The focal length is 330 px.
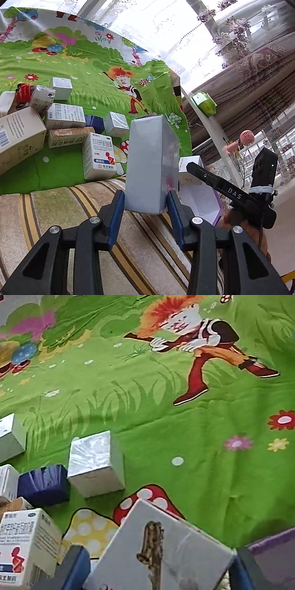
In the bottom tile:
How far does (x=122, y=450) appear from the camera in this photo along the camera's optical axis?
1.033 feet

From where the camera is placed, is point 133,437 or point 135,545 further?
point 133,437

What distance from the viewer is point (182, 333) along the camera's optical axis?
1.449 feet

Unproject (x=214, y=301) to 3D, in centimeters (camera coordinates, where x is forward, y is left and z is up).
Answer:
(44.4, -9.7, 21.2)

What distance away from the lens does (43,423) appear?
39.3 centimetres

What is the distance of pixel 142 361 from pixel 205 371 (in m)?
0.099

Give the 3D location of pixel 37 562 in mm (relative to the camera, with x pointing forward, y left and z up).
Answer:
(221, 83, -88)

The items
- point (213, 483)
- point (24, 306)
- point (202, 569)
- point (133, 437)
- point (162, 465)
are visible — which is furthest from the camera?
point (24, 306)

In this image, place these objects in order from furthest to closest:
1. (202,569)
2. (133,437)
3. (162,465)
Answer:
1. (133,437)
2. (162,465)
3. (202,569)

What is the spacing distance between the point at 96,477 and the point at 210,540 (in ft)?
0.578

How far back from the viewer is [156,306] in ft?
1.639

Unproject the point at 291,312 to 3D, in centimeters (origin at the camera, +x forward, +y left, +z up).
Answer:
(34.6, -17.2, 16.3)

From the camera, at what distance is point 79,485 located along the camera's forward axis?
0.270m

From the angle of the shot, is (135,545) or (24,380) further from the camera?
(24,380)

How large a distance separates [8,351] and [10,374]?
0.062m

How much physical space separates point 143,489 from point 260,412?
5.15 inches

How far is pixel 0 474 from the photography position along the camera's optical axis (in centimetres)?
28.8

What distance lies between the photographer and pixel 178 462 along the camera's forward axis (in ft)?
0.923

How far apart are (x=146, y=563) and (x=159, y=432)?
0.220m

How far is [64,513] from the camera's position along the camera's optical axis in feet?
0.925

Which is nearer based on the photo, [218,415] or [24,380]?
[218,415]

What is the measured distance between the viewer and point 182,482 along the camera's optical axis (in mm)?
265

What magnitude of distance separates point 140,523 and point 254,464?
0.169 meters
